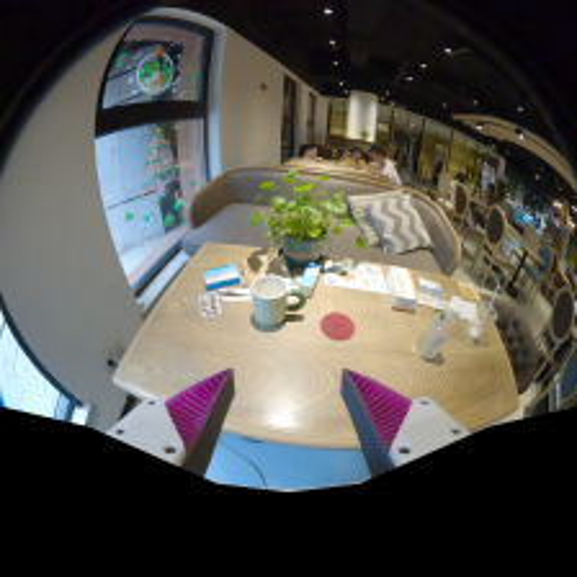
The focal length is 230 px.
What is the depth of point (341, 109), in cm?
445.5
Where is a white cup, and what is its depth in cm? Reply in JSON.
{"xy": [274, 300], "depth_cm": 49.0}
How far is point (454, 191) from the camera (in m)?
2.304
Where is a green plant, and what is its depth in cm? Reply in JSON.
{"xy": [305, 212], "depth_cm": 61.5}
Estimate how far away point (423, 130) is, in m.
3.984
